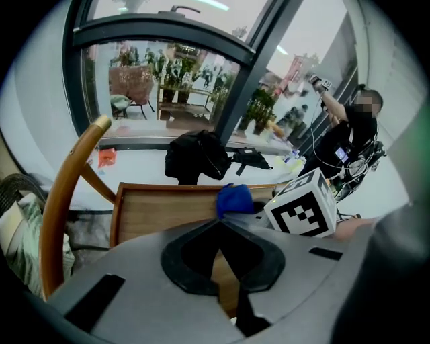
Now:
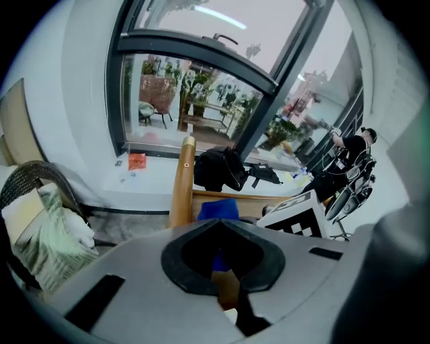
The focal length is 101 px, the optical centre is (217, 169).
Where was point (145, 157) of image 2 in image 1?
[115, 152]
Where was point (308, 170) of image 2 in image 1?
[300, 154]
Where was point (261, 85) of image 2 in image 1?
[234, 54]
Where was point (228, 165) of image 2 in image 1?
[205, 151]
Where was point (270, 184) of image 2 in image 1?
[258, 170]
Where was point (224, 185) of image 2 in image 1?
[202, 175]
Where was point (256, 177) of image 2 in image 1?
[241, 162]
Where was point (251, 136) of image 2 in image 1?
[230, 115]
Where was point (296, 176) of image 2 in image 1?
[288, 160]
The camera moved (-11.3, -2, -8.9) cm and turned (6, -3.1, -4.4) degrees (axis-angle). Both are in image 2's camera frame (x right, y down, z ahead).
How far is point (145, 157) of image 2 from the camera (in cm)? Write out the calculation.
Same point in image 1: (115, 152)
Lens distortion: too large to triangulate
Depth by eye ≈ 59.7 cm
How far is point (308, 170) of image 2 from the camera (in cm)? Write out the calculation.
Same point in image 1: (300, 154)
Lens distortion: too large to triangulate
Depth by eye ≈ 150.6 cm
